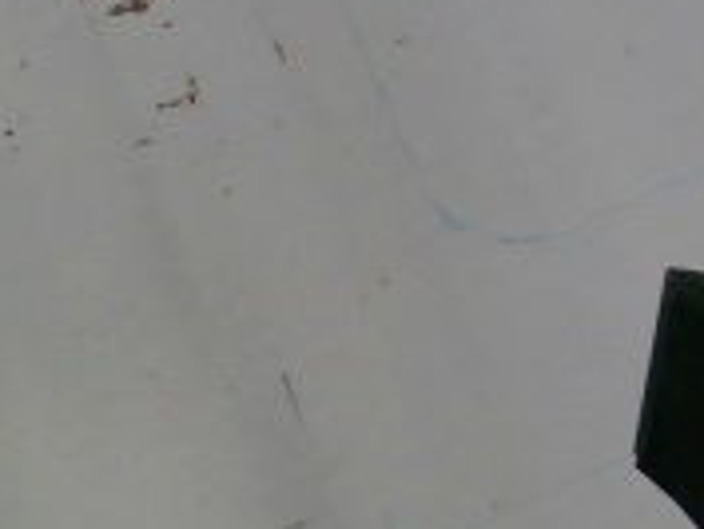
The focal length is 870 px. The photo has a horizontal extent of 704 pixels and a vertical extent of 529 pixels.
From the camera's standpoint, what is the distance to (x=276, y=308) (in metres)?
0.27

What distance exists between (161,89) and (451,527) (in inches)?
6.34

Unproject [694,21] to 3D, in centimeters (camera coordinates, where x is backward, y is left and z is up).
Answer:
(-30.2, -10.8, 7.8)

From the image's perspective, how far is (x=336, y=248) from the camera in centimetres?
27.1

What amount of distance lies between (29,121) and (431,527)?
0.17m

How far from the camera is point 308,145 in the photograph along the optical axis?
27.2 centimetres

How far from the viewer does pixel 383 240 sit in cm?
27.5

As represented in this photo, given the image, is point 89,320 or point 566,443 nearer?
point 89,320

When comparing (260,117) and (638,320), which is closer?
(260,117)

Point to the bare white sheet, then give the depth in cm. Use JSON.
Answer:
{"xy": [463, 25], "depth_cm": 28.5}

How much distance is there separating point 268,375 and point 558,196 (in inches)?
4.23

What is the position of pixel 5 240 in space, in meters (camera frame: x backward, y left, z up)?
(-0.249, 0.105, 0.007)

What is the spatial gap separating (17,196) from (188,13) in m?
0.08

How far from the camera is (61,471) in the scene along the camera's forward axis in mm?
249

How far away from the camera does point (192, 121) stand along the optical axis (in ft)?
0.87

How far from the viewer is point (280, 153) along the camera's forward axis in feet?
0.88

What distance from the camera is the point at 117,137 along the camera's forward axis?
0.26 meters
